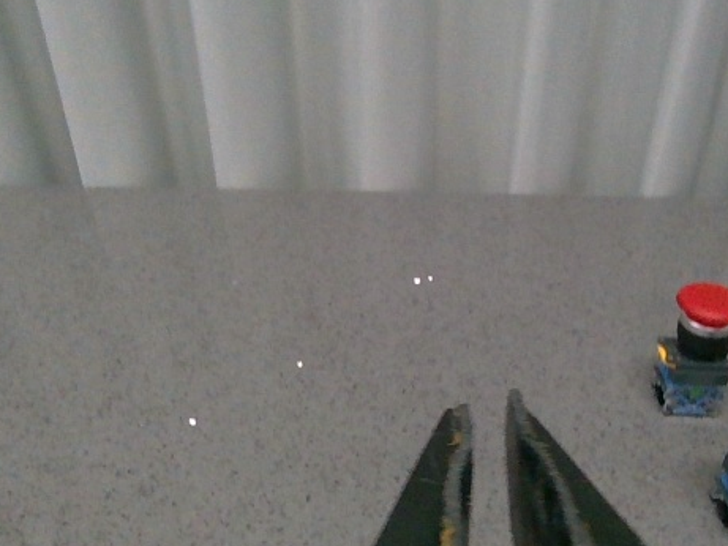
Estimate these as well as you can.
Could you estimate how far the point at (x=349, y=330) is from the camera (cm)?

45.9 cm

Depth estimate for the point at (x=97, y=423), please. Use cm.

38.5 cm

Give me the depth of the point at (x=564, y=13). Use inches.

23.0 in

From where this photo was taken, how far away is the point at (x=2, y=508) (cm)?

33.2 cm

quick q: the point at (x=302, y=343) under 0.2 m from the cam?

No

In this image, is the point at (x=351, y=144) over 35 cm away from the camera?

Yes

